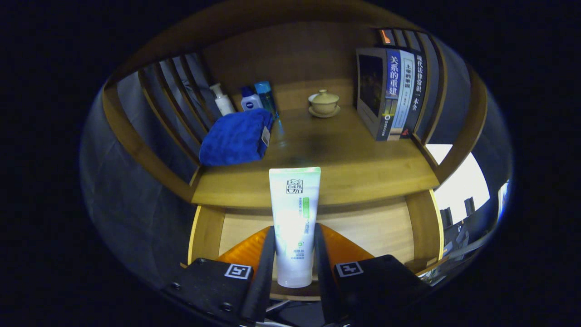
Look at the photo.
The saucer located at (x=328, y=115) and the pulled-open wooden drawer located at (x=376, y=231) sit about 38.6cm from each other.
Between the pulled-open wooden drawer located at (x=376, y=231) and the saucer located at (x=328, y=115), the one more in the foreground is the pulled-open wooden drawer.
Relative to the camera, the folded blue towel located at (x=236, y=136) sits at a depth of 32.8cm.
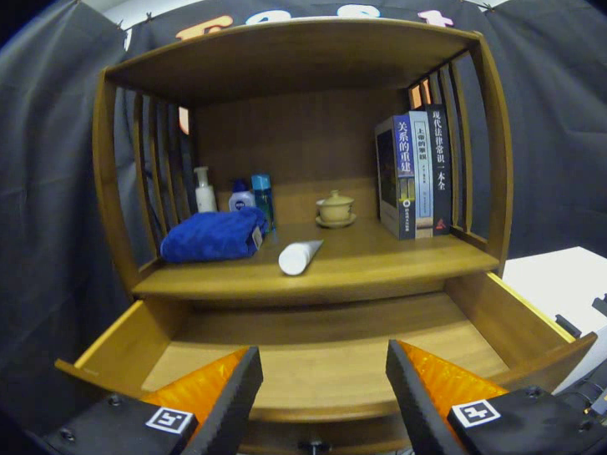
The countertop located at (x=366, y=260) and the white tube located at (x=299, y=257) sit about 10.7cm from each other.
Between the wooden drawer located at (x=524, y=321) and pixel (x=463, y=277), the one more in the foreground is the wooden drawer located at (x=524, y=321).
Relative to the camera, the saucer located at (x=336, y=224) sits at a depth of 61.3cm.
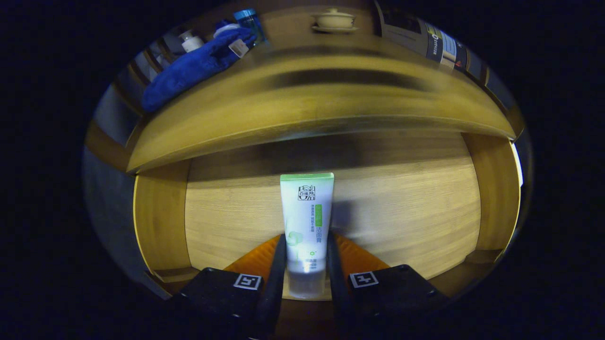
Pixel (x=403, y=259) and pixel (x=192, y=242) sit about 34.5cm from each other.
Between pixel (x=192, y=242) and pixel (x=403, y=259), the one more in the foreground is pixel (x=403, y=259).
